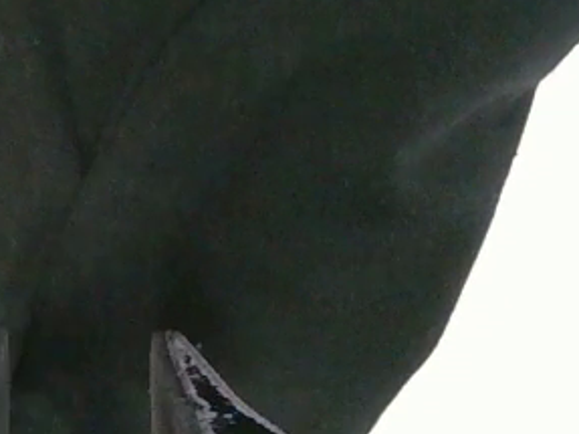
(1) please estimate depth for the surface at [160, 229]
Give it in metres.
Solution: 0.138
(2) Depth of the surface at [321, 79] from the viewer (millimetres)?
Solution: 130
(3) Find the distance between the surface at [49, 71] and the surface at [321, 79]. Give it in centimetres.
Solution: 4.1
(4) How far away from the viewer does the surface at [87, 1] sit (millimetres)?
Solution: 129
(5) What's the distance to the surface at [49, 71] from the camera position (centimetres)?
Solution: 13.2
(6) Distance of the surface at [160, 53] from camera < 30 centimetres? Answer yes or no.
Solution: yes
